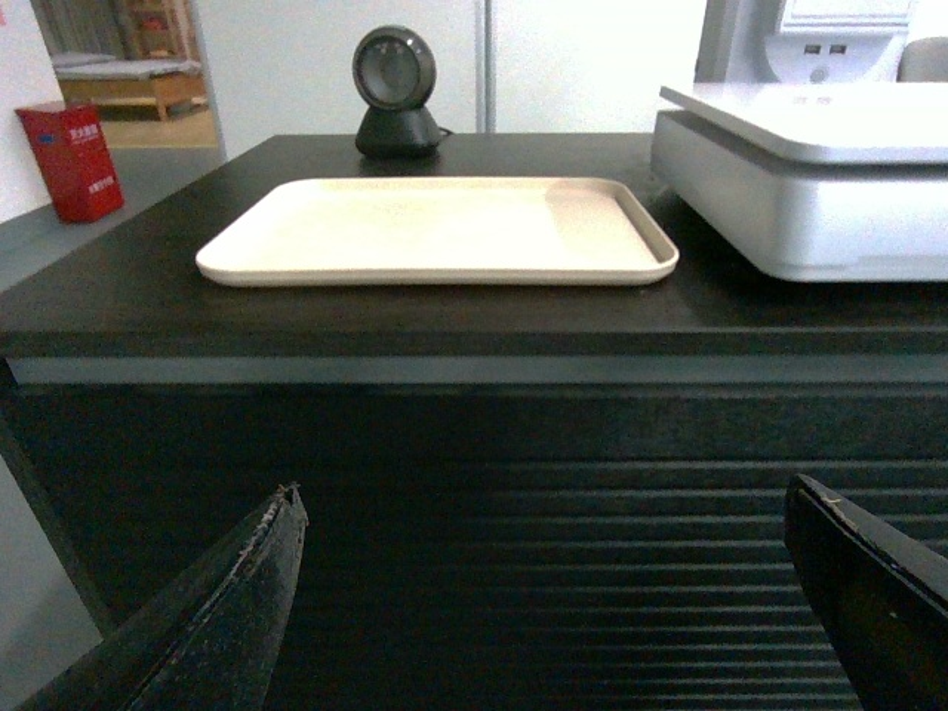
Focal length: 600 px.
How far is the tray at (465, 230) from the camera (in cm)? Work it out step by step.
Actual size: about 30.7 cm
Edge pixels: (221, 232), (661, 230)
Apparent size = sqrt((661 - 221)^2 + (232 - 230)^2) = 440 px
Distance from the camera = focal length * actual size / apparent size = 600 * 30.7 / 440 = 41.9 cm
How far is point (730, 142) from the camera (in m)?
0.38
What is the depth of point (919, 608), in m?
0.07
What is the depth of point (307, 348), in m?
0.32
